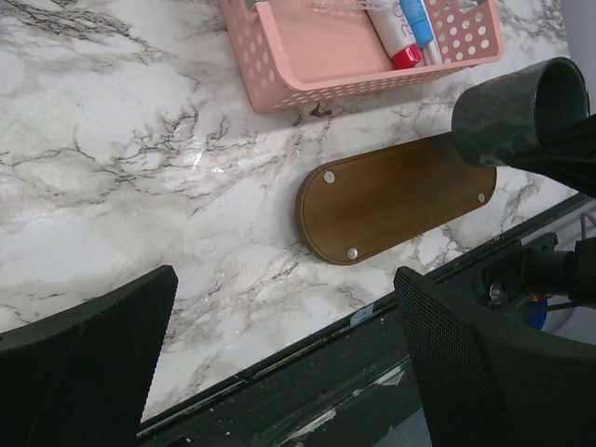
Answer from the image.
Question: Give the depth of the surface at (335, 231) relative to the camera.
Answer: Somewhere near 34cm.

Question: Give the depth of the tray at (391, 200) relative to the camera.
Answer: Somewhere near 38cm.

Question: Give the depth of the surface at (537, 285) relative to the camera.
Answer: Somewhere near 51cm.

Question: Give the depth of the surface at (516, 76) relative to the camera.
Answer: Somewhere near 31cm.

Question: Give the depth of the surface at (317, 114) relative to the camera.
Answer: Somewhere near 37cm.

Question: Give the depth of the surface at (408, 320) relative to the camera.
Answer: Somewhere near 14cm.

